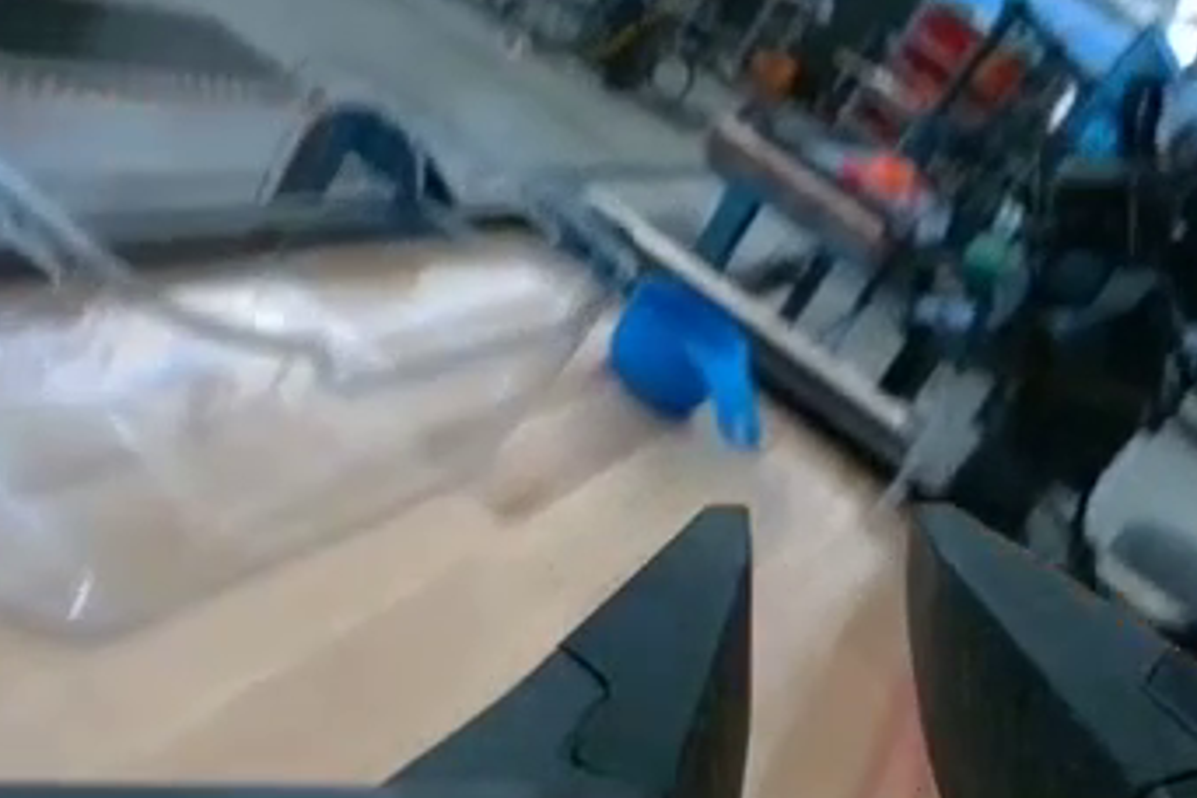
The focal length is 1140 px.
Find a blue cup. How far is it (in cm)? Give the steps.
Pixel: (680, 365)
Opposite edges: (618, 322), (753, 389)
Size in pixels = √((753 - 618)² + (389 - 322)²) = 151 px
Real size ≈ 8.8 cm
Distance from the camera = focal length · real size / size in pixels = 1140 · 8.8 / 151 = 66.4 cm
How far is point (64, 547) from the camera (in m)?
0.32
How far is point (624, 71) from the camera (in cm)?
523.1
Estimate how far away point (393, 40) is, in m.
4.10
